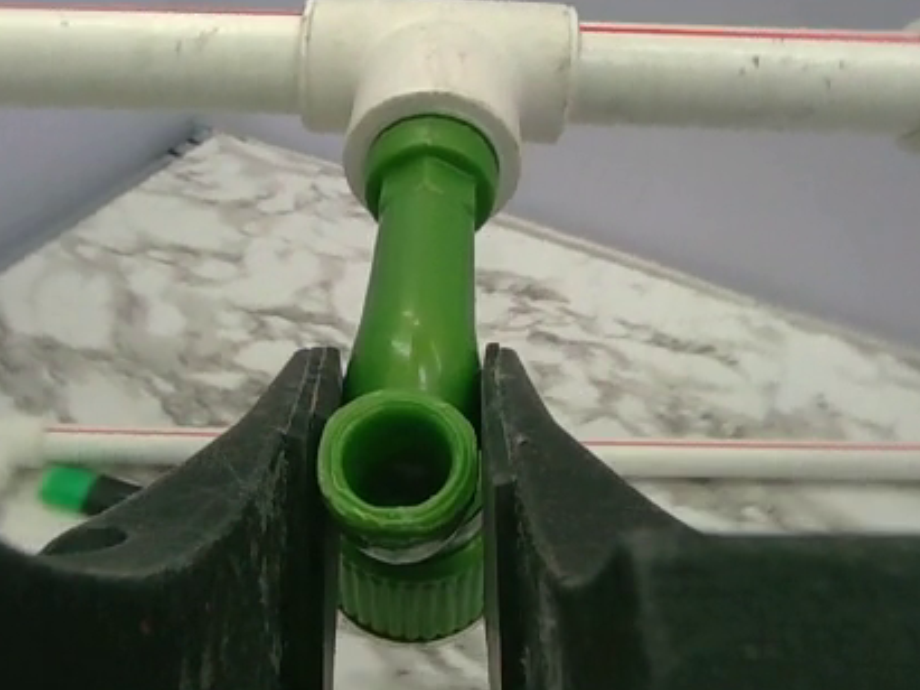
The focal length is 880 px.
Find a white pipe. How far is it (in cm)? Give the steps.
Position in the image: (643, 75)
Opposite edges: (749, 129), (752, 30)
Size in the image = √((752 − 749)² + (129 − 30)²) = 99 px
Real size ≈ 2.3 cm
Distance = focal length × real size ÷ size in the image = 880 × 2.3 ÷ 99 = 20.4 cm
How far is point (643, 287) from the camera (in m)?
0.755
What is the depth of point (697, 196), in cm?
73.1
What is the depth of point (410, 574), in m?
0.122
